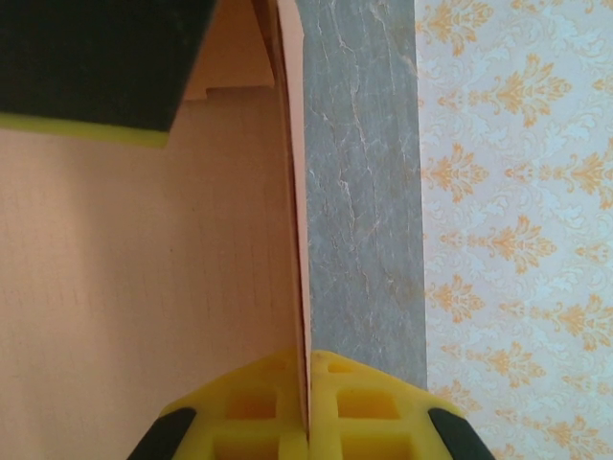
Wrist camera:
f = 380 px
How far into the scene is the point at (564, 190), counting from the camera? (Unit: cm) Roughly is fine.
33 centimetres
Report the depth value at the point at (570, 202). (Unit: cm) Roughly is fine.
33 centimetres
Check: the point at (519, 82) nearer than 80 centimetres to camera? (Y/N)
Y
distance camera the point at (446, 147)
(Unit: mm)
378 millimetres
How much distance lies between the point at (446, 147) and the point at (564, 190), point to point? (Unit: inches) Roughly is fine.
4 inches
